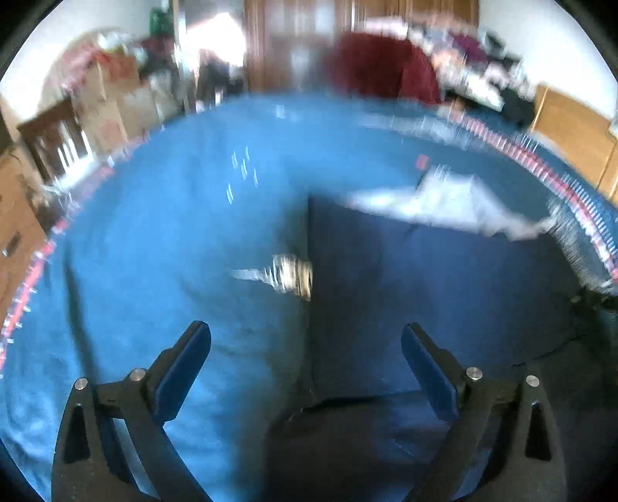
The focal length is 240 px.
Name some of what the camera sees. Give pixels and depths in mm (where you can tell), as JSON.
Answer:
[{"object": "bright doorway", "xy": [216, 43]}, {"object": "blue patterned bedcover", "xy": [162, 216], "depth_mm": 294}]

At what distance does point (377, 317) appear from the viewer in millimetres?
180

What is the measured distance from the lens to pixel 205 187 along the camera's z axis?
34.9 centimetres

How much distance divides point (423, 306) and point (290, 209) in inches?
8.26

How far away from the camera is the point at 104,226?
271mm

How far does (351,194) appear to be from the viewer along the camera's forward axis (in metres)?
0.348

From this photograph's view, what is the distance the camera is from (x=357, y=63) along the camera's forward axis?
1.058m

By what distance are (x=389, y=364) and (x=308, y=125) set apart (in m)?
0.602

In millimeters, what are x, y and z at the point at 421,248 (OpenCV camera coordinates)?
(125, -9, 238)

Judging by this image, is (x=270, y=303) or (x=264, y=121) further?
(x=264, y=121)

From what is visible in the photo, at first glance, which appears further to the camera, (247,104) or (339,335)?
(247,104)

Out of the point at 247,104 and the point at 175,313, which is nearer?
the point at 175,313

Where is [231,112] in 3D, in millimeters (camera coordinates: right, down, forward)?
(-254, -491, 670)

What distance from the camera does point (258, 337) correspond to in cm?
18.9

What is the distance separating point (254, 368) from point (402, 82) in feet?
5.184

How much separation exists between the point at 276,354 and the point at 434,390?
135mm

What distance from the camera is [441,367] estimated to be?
0.068 metres

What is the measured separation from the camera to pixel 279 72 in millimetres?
1462
